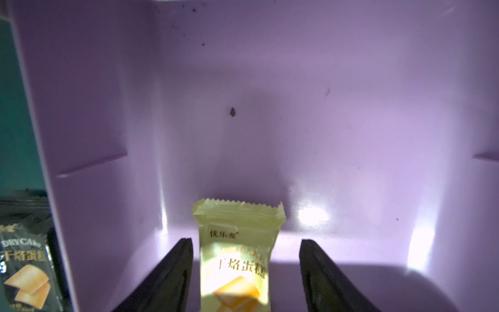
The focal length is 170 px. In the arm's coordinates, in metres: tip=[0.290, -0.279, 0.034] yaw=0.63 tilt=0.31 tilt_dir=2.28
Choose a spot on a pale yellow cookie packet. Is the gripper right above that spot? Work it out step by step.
Pale yellow cookie packet: pixel (237, 243)
Going straight down, the gripper lands at: (247, 246)
Offset right in the picture ≈ -0.006 m
Offset up in the picture ≈ 0.001 m
Picture right, in the arm's axes = (cos(yaw), sin(yaw)) = (cos(0.63), sin(0.63)) = (0.808, 0.589)
Picture up, in the arm's axes = (-sin(yaw), cos(yaw)) = (-0.589, 0.808)
Move = offset right × picture right + offset up × picture up = -0.006 × (0.808, 0.589) + 0.001 × (-0.589, 0.808) = (-0.005, -0.003) m
New position = tip + move = (0.290, -0.279) + (-0.005, -0.003) = (0.285, -0.282) m
Distance to move = √((-0.005)² + (-0.003)²) = 0.006 m
Lined up (within 0.02 m)? 0.006 < 0.02, so yes
